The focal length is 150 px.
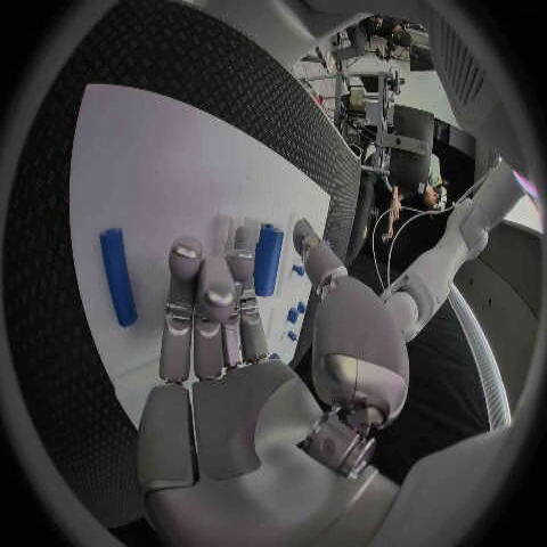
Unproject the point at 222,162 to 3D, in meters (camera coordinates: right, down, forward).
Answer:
(-0.041, -0.075, 0.114)

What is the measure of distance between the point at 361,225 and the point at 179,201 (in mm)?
1453

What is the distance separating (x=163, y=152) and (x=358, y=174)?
638 mm

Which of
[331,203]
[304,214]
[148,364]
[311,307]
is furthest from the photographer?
[311,307]

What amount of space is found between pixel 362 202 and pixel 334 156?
1.088 m

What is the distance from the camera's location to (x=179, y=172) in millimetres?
90

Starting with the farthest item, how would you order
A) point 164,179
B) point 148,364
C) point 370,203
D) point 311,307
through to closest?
point 370,203 > point 311,307 > point 148,364 > point 164,179

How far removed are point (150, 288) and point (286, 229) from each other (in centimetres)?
17.3

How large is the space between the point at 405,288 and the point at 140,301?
1.461ft

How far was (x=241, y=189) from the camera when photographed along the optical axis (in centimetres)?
13.8

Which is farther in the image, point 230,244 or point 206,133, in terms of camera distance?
point 230,244

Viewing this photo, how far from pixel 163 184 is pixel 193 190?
0.024m

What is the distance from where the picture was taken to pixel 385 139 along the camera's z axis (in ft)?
2.397

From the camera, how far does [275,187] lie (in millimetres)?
172

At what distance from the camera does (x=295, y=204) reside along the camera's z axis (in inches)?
8.41

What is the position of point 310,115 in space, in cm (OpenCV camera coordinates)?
(6.2, -19.5, 18.5)

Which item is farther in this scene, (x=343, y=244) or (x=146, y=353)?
(x=343, y=244)

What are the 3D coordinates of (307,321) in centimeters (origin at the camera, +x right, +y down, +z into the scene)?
(11.0, 12.0, 44.1)

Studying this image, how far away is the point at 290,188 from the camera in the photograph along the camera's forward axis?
195 mm

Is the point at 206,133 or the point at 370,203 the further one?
the point at 370,203

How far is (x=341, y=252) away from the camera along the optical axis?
547 mm

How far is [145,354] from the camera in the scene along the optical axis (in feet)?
0.329

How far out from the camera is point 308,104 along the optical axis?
0.173 meters
